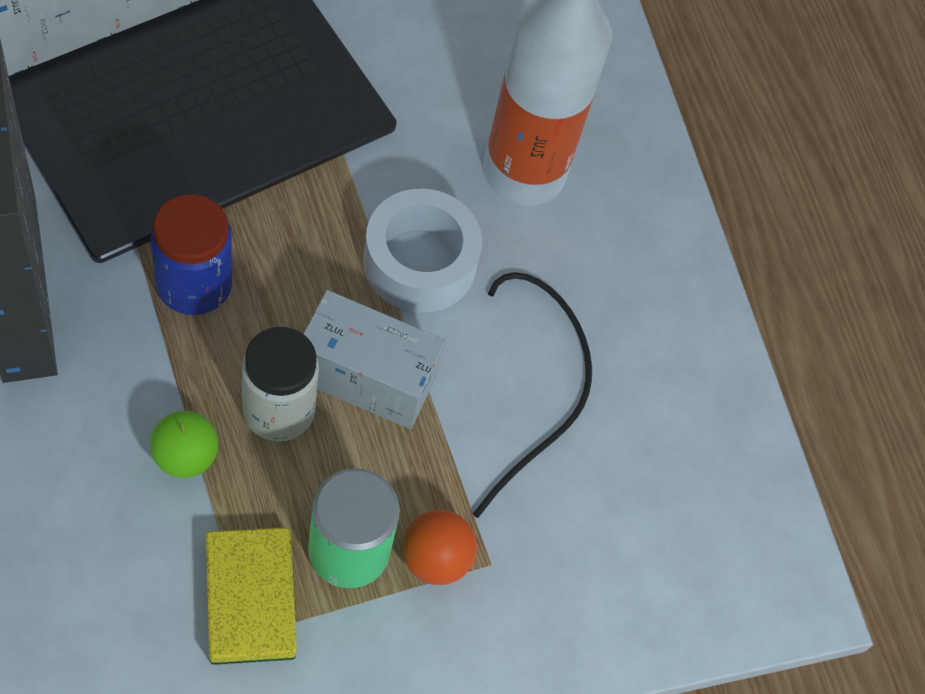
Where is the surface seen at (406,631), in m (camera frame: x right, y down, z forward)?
(-0.050, 0.253, 1.409)

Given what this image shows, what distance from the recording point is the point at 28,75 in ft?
5.282

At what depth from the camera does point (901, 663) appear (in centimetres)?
217.5

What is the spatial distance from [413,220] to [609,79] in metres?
0.298

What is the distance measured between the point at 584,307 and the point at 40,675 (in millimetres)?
623

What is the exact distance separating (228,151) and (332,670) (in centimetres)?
54.0

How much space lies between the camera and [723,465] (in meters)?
1.520

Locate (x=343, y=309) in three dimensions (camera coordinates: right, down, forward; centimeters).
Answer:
(-11.0, -3.5, 146.2)

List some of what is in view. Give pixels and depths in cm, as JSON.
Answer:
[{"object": "jar", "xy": [191, 254], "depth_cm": 142.4}, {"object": "laptop", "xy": [178, 103], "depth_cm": 161.6}]

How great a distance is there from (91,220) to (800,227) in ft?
4.252

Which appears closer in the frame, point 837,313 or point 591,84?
point 591,84

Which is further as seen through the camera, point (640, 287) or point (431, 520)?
point (640, 287)

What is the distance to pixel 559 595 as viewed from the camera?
144.1cm

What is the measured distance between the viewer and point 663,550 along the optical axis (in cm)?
147.3

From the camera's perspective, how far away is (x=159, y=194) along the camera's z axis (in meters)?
1.566

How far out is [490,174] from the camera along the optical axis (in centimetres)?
161.6

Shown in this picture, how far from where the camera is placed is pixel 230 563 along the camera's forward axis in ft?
4.560

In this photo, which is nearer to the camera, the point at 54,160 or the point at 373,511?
the point at 373,511
